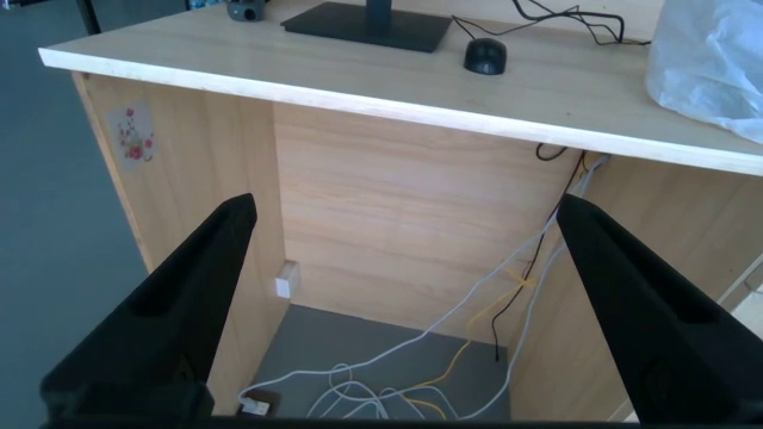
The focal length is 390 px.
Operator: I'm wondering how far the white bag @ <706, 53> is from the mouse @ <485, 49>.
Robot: Around 212 mm
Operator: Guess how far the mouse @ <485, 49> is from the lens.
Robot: Around 457 mm
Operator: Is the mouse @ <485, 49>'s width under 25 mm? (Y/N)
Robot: N
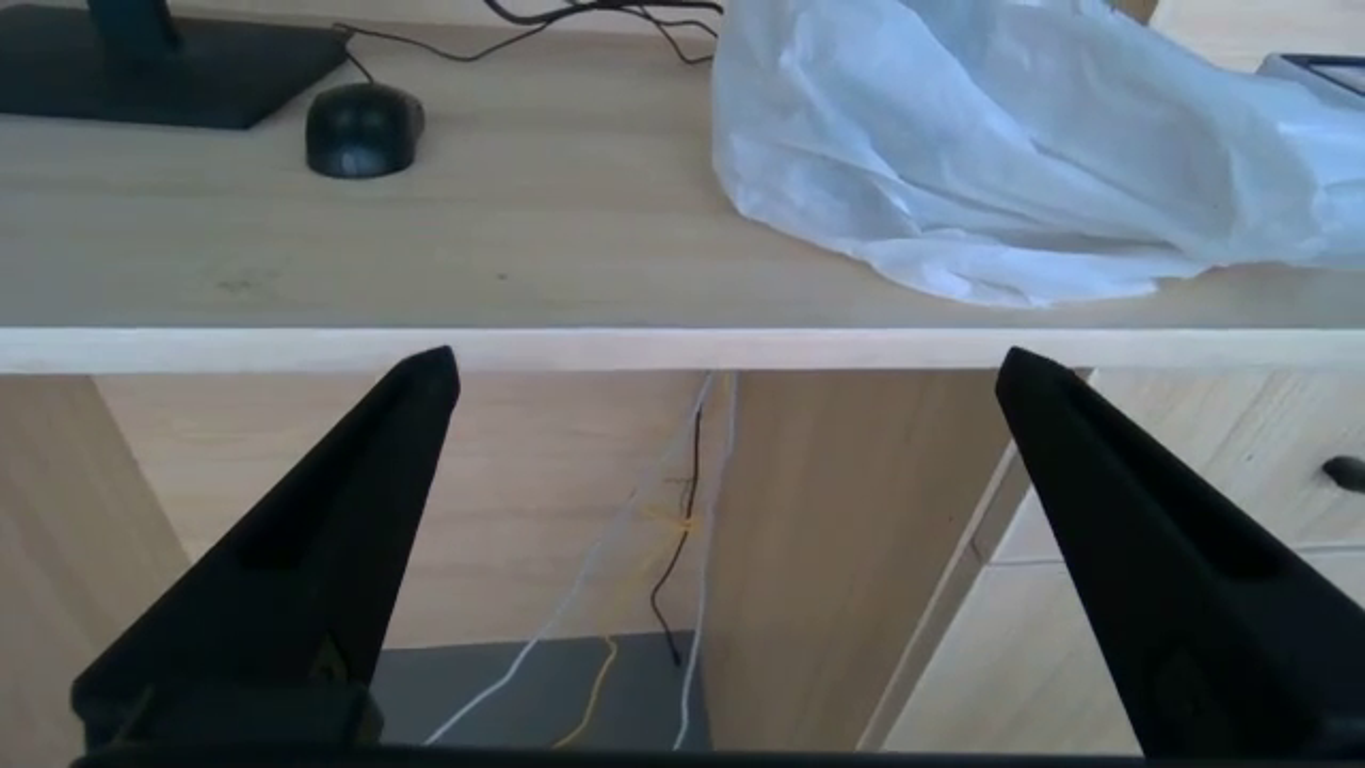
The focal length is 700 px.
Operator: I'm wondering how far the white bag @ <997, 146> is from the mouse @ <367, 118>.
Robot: Around 284 mm
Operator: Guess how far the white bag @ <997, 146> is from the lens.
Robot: Around 258 mm
